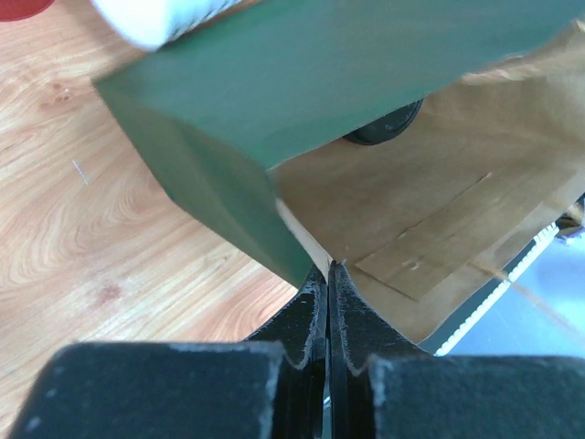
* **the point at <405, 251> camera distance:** 19.2 cm
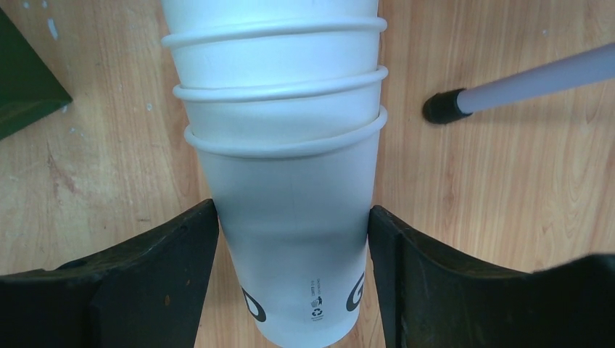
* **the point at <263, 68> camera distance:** 9.4 cm
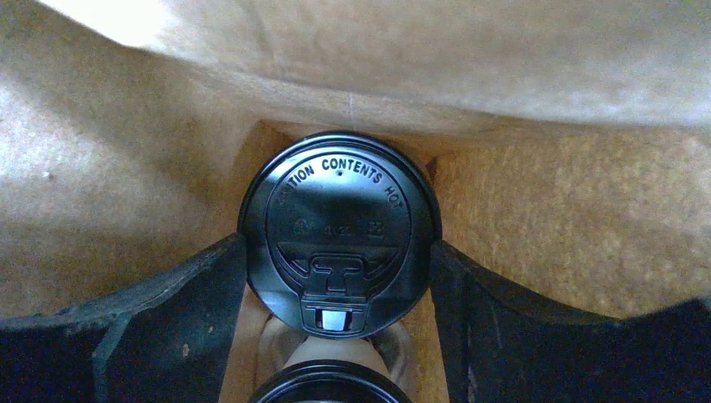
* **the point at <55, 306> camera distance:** 9.1 cm
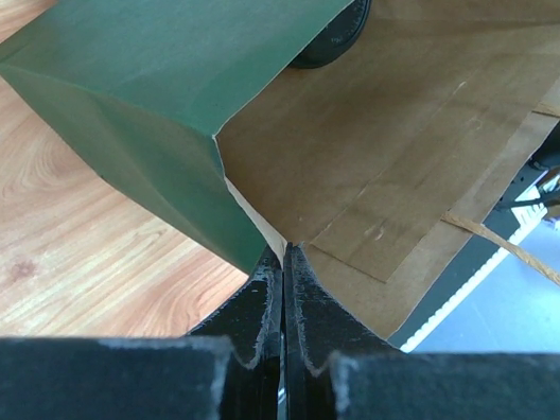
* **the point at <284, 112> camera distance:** 28.7 cm
